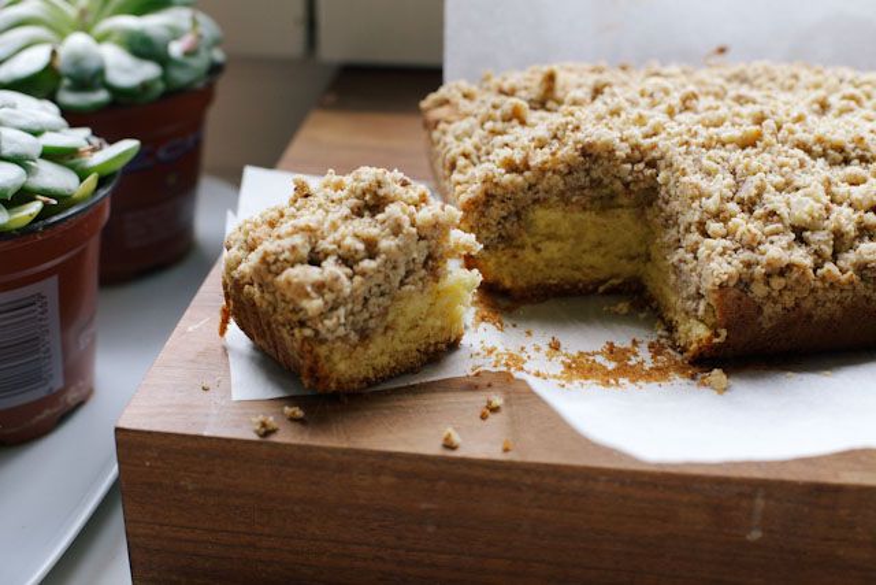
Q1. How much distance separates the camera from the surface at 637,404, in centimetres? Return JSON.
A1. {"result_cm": 54}

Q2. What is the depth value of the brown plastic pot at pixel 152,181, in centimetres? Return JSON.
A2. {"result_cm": 69}

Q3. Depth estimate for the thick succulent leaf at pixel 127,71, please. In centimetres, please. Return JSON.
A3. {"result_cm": 65}

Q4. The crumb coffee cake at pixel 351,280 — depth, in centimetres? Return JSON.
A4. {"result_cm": 53}

